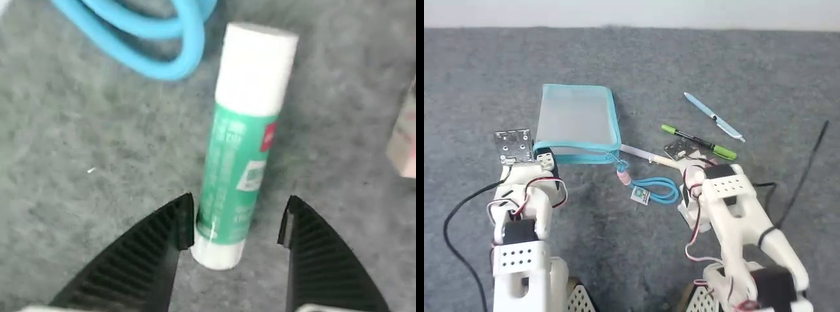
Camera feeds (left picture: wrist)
The vector from the surface at (325, 150) to the glue stick at (247, 138) has a length of 3.5 cm.
The vector from the surface at (389, 96) to the surface at (401, 88) has a length of 0.4 cm.
The vector from the surface at (92, 199) to the surface at (30, 48) has a length of 5.9 cm.
The vector from the surface at (149, 241) to the surface at (403, 68) has a length of 9.6 cm.
The glue stick at (247, 138) sits 10.3 cm from the camera.
From the look of it, the surface at (325, 150) is 12.2 cm from the camera.
From the look of it, the surface at (92, 199) is 14.0 cm from the camera.
In camera coordinates, the surface at (389, 96) has a depth of 11.1 cm.
